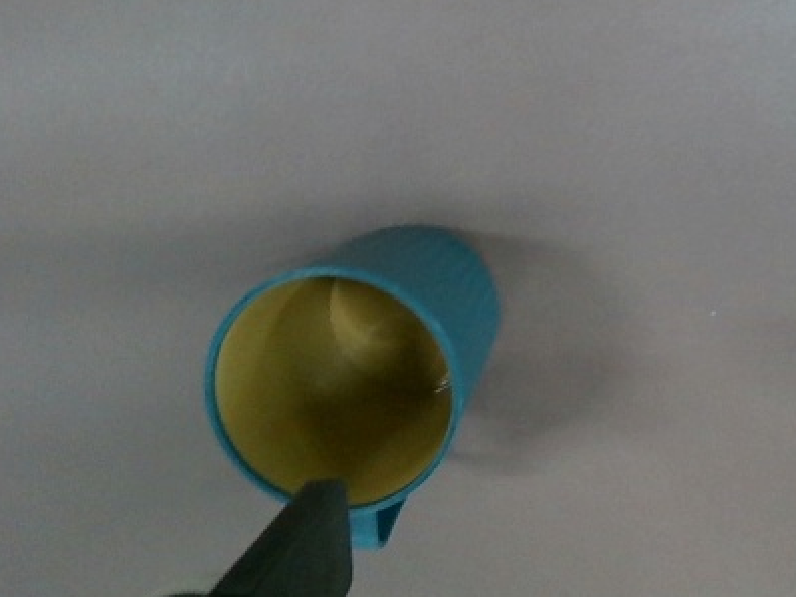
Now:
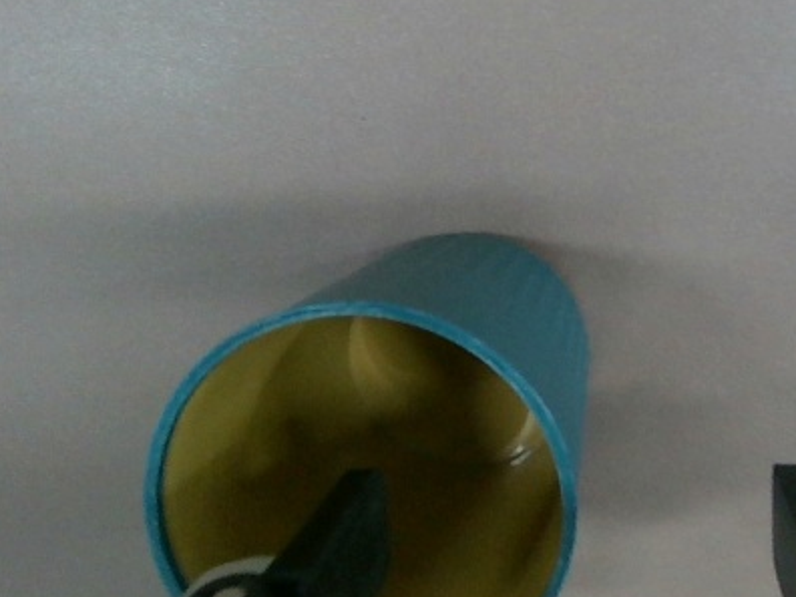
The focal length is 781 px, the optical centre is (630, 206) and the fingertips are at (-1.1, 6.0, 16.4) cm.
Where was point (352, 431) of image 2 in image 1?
[332, 362]
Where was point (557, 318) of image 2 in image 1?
[475, 288]
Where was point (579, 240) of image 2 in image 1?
[492, 228]
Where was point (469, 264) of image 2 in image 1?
[412, 245]
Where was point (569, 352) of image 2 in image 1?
[483, 312]
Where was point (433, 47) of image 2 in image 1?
[380, 97]
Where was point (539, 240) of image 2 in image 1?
[463, 229]
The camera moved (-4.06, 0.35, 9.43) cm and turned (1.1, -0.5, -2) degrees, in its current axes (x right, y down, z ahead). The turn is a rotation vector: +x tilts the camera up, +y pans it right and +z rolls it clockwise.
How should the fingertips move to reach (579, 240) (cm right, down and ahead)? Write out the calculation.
Match in image 1: (492, 228)
Lens distortion: small
Without the rotation = (492, 228) rotated by (-1.1, 0.5, 2) degrees = (498, 238)
Shift in x = 498 - 579 = -81 px
Pixels from centre = 498 - 630 = -132 px
Depth = (focal length · move right - pixels from centre · move ahead) / shift = (781 · (-4.06) - (-132) · 9.43) / (-81) = (-3170.86 - (-1244.76)) / (-81) = -1926.1 / (-81) = 23.8 cm
Right of the camera = (x - centre x) · depth / focal length = (579 - 630) · 23.8 / 781 = -1.6 cm
Down from the camera = (y - centre y) · depth / focal length = (240 - 206) · 23.8 / 781 = 1.0 cm
From the fingertips = (right, down, depth) - fingertips = (-1.6, 1.0, 23.8) - (-1.1, 6.0, 16.4) = (-0.5, -5.0, 7.4) cm
Between the fingers? no
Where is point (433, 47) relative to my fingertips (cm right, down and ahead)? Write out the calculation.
Match in image 1: (380, 97)
Lens distortion: small
Without the rotation = (380, 97) rotated by (-1.1, 0.5, 2) degrees = (392, 104)
Shift in y = 104 - 47 = 57 px
Pixels from centre = 104 - 206 = -102 px
Depth = (focal length · move down - pixels from centre · move ahead) / shift = (781 · 0.35 - (-102) · 9.43) / 57 = (273.35 - (-961.86)) / 57 = 1235.21 / 57 = 21.7 cm
Right of the camera = (x - centre x) · depth / focal length = (433 - 630) · 21.7 / 781 = -5.5 cm
Down from the camera = (y - centre y) · depth / focal length = (47 - 206) · 21.7 / 781 = -4.4 cm
From the fingertips = (right, down, depth) - fingertips = (-5.5, -4.4, 21.7) - (-1.1, 6.0, 16.4) = (-4.4, -10.4, 5.3) cm
Between the fingers? no
